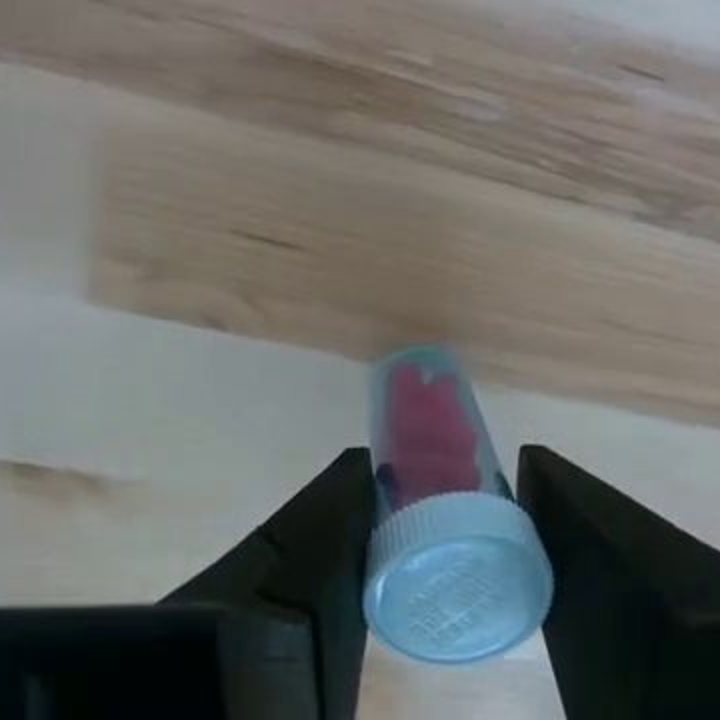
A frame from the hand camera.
Prompt: Jaw opening for the white cap seen at x=459, y=593 in centimeters? Reply in plain English.
Response: That'd be about 2.3 cm.

Prompt: Quick one: depth of the white cap seen at x=459, y=593 in centimeters? Reply in plain English.
Response: It's about 8.1 cm away.

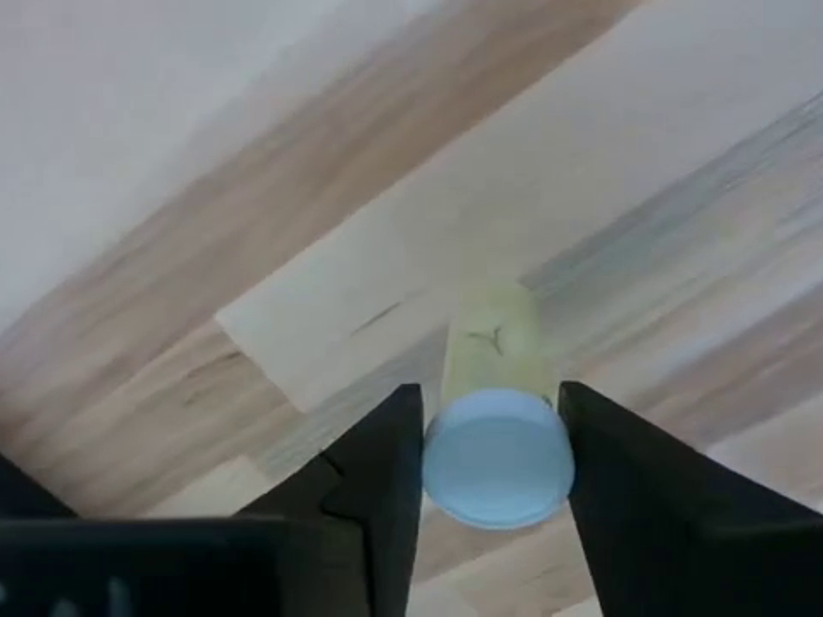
Prompt: Jaw opening for the white round cap seen at x=498, y=453 in centimeters? Reply in plain English.
Response: That'd be about 2.4 cm.

Prompt: Quick one: depth of the white round cap seen at x=498, y=453 in centimeters? Reply in plain English.
Response: It's about 8.8 cm away.

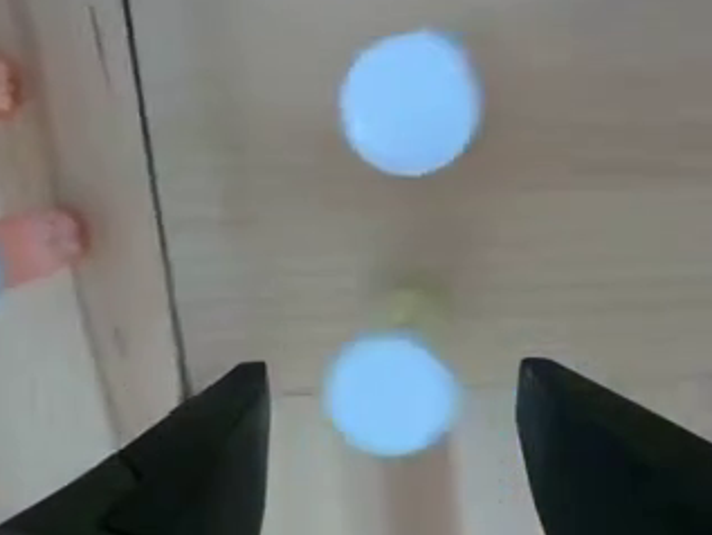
Prompt: Quick one: depth of the white round cap seen at x=412, y=95 in centimeters? Reply in plain English.
Response: It's about 13.2 cm away.

